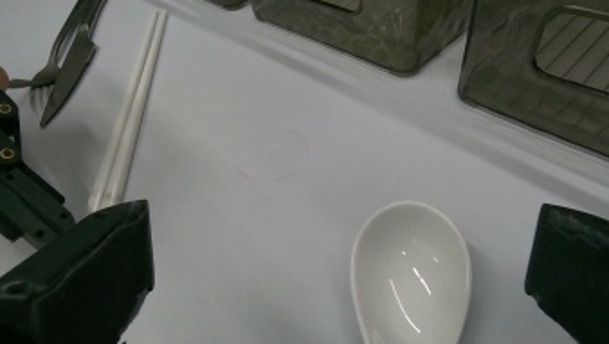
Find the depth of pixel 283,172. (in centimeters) approximately 20.1 cm
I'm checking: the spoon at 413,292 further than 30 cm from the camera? nope
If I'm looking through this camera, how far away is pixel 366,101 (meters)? approximately 0.227 m
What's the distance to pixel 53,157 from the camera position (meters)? approximately 0.237 m
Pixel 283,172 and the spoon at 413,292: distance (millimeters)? approximately 87 mm
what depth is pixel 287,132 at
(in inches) approximately 8.7 in
